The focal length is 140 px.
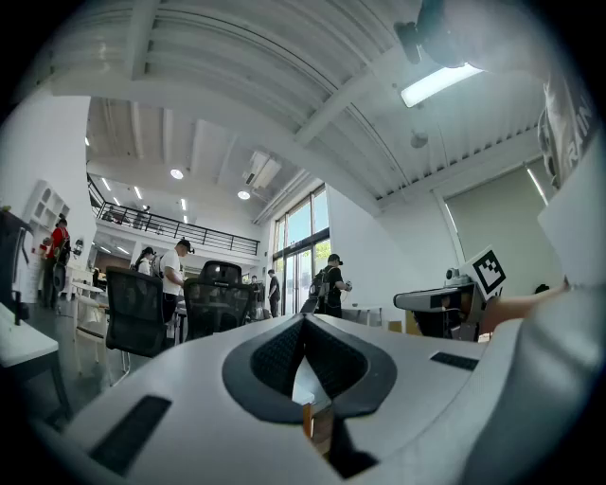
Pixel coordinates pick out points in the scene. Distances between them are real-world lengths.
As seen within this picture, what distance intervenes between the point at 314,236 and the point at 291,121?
10.536ft

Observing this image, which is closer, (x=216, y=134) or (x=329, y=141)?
(x=329, y=141)

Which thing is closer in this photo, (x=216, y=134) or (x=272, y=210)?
(x=216, y=134)

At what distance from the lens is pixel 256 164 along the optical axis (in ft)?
14.33

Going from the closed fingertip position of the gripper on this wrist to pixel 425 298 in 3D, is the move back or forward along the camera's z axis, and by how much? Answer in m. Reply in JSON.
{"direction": "forward", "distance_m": 0.062}

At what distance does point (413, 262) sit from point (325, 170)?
1899 millimetres

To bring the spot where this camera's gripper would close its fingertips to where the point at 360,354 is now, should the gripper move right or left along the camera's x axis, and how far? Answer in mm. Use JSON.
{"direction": "right", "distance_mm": 20}

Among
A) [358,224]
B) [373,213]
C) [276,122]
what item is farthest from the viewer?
[358,224]

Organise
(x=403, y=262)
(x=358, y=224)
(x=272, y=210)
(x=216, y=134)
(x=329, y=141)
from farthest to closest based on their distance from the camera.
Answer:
(x=272, y=210), (x=216, y=134), (x=358, y=224), (x=403, y=262), (x=329, y=141)

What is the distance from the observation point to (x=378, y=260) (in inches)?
93.53

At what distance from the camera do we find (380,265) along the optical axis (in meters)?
2.33

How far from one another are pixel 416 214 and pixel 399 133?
132.2 cm

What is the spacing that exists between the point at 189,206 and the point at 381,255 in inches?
266.47

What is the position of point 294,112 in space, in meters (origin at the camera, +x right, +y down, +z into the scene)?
(-0.078, -1.343, 1.146)

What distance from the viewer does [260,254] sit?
618.8cm

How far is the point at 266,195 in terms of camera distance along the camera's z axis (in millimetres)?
5933

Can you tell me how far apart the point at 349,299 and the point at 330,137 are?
269.6 centimetres

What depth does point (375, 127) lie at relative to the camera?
1252 millimetres

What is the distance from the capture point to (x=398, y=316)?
186.0cm

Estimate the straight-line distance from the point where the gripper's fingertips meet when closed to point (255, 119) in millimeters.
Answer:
1704

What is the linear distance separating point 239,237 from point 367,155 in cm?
597.5

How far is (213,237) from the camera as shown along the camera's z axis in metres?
5.50

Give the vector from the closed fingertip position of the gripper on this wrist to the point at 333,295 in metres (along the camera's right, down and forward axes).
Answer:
(0.425, 0.635, 1.734)

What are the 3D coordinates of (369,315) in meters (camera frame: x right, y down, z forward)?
(0.903, 0.954, 1.679)

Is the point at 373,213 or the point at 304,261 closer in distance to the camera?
the point at 373,213

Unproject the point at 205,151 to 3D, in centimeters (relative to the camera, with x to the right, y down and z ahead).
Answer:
(-347.3, -338.8, 407.6)

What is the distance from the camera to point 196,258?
15.977 ft
